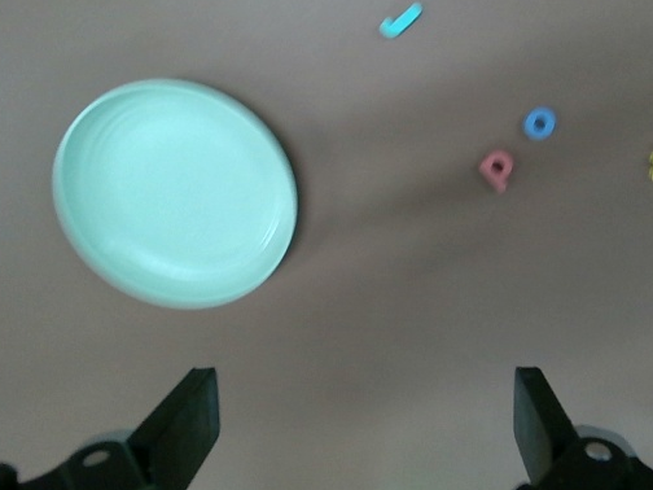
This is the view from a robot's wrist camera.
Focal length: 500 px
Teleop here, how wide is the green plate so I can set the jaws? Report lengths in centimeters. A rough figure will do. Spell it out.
Twenty centimetres
